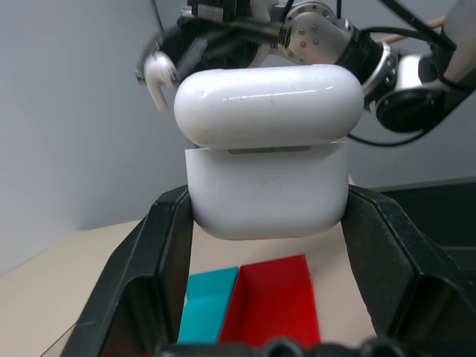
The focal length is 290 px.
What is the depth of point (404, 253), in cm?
6.1
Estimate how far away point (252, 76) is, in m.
0.073
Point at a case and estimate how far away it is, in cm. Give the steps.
Pixel: (267, 193)
Opposite edges: (190, 196), (348, 189)
Apparent size = sqrt((348 - 190)^2 + (196 - 189)^2) = 158 px
Physical size ≈ 4.7 cm
Distance from the camera = focal length * physical size / apparent size = 290 * 4.7 / 158 = 8.6 cm
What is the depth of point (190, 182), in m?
0.087
